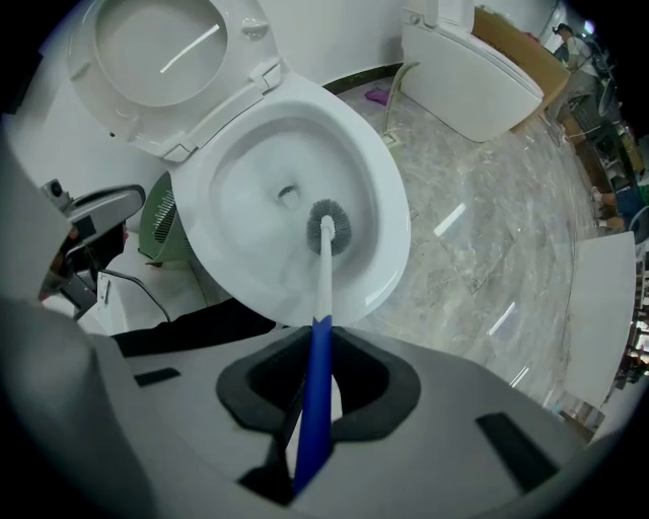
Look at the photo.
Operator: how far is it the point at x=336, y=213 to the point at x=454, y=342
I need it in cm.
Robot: 71.5cm
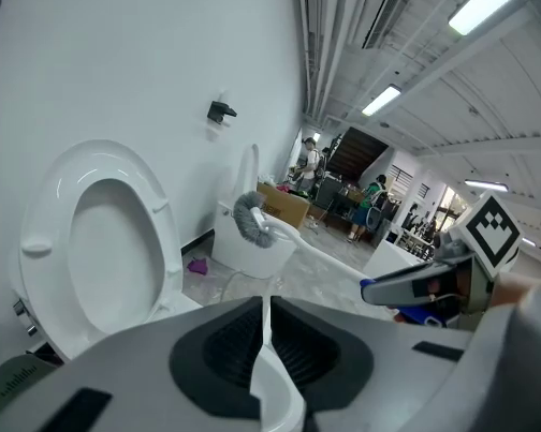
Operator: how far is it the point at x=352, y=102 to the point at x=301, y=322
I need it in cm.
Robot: 447.4cm
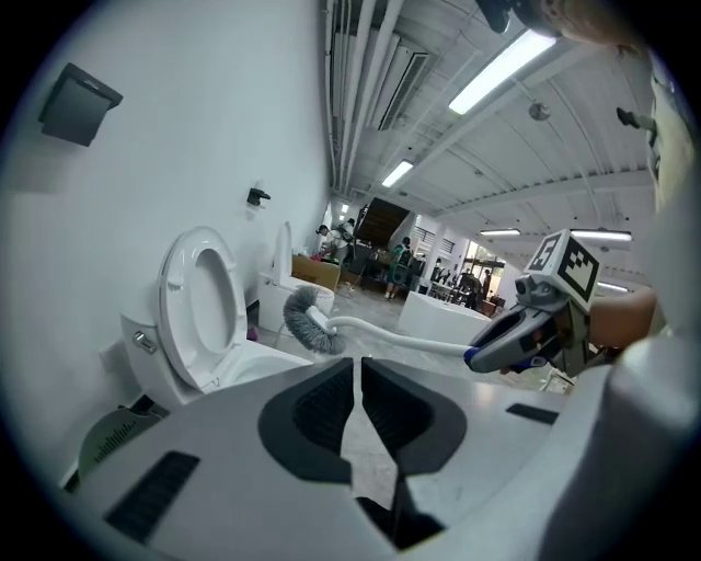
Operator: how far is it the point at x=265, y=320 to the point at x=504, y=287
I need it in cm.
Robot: 634.5cm
